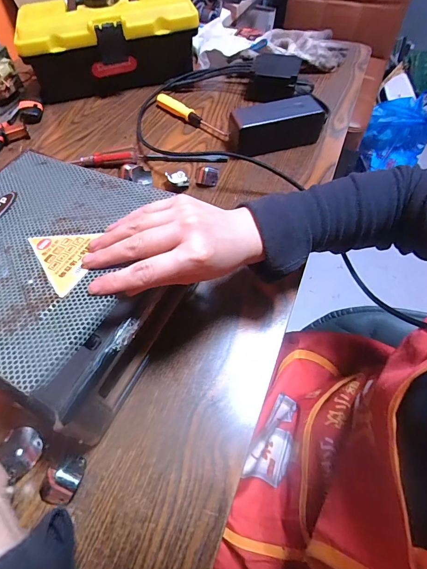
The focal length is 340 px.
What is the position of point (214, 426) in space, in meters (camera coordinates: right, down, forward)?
(0.000, 0.126, 0.317)

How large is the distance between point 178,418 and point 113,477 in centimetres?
7.0

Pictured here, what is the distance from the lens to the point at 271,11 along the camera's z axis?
3.257 feet

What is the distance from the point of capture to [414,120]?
114.0 cm

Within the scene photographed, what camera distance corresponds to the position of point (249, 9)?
3.106ft

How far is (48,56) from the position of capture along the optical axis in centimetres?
49.6

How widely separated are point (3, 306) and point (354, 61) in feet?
2.253

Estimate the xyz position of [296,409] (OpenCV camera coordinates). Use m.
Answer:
(0.106, 0.159, 0.464)

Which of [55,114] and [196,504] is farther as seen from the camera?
[55,114]

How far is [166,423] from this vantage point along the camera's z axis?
0.318 metres

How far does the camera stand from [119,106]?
55.2 cm

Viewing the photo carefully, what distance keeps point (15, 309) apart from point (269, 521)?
13.92 inches

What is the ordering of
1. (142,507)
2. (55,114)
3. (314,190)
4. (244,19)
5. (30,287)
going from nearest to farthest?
(30,287)
(142,507)
(314,190)
(55,114)
(244,19)

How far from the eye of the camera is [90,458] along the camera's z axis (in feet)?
0.993

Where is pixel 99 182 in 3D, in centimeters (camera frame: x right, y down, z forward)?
(-11.2, -10.1, 31.7)

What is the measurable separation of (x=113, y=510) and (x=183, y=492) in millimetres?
57

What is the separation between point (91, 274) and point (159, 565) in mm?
222

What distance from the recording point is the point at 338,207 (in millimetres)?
310

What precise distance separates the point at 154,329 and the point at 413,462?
0.736ft

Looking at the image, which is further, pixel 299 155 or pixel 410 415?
pixel 299 155

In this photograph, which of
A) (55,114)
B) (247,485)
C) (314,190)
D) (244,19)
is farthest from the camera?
(244,19)

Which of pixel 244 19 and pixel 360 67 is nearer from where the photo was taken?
pixel 360 67

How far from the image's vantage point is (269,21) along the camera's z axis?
1027 mm
